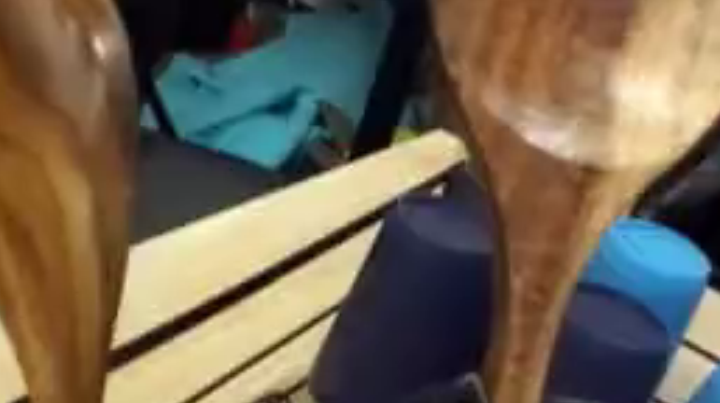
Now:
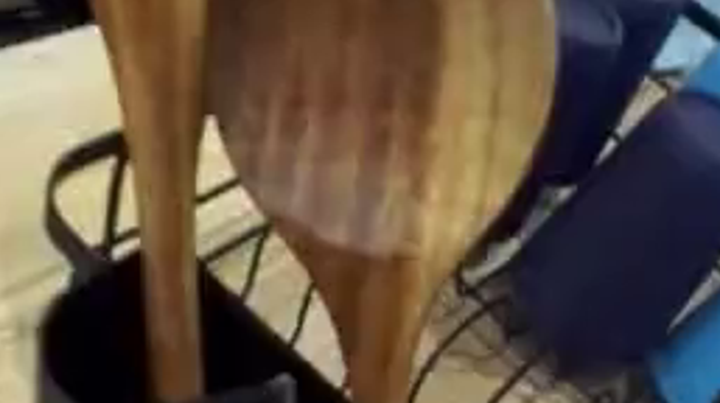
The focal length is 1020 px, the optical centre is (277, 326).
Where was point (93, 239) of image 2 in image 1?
out of view
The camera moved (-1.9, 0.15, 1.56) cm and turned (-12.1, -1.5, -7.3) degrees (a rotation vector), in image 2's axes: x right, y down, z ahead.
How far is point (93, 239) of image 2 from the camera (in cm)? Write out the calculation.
Same point in image 1: out of view, so can't triangulate
Estimated depth ~ 42.4 cm
